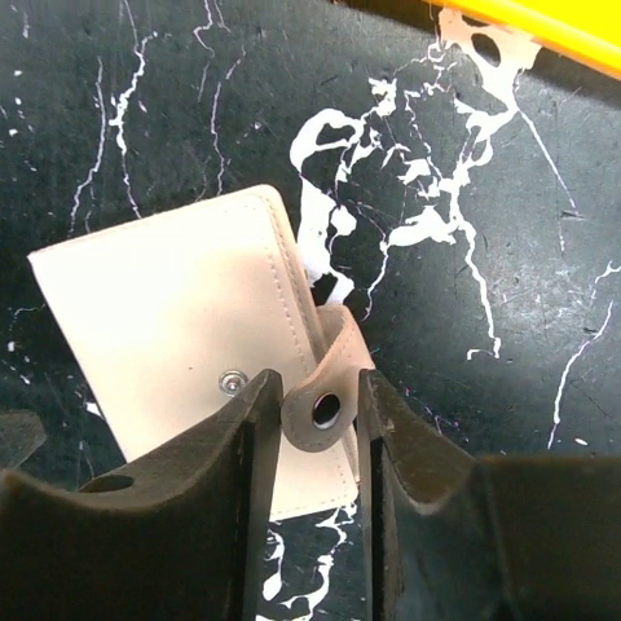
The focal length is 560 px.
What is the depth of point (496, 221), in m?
0.16
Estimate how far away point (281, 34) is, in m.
0.15
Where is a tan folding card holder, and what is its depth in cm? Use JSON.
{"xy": [174, 290], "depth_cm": 15.8}
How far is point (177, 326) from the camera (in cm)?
16.2
